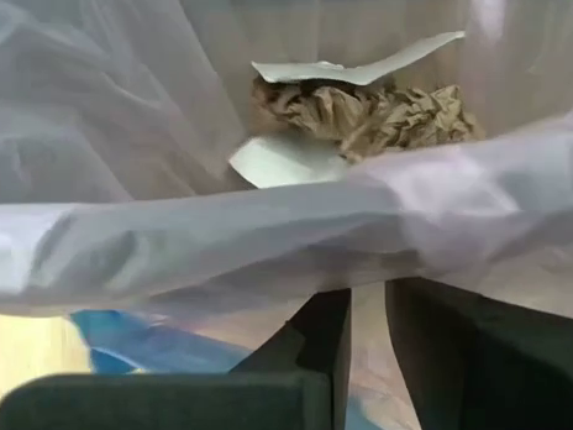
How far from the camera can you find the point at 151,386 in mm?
38

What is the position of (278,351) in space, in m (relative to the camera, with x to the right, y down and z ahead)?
(-0.001, 0.022, 0.066)

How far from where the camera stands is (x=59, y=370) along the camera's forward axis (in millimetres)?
303

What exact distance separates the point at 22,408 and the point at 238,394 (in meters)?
0.02

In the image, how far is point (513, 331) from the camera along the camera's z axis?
0.176ft

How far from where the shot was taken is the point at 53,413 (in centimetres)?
4.0

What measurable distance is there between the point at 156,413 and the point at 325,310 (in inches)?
1.84

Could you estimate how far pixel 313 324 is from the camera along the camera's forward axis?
0.07m

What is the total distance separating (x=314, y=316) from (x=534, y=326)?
3.8 cm

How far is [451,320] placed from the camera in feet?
0.23

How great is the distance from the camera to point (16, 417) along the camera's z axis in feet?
0.13

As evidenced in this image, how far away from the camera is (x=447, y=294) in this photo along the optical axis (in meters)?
0.08

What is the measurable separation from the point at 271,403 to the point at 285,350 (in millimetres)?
28

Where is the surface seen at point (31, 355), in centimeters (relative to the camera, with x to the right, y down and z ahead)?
(-18.4, 10.2, 30.8)

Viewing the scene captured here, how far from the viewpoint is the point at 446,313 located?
0.224 ft

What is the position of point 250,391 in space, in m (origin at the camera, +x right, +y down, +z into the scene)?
(-0.003, 0.016, 0.038)
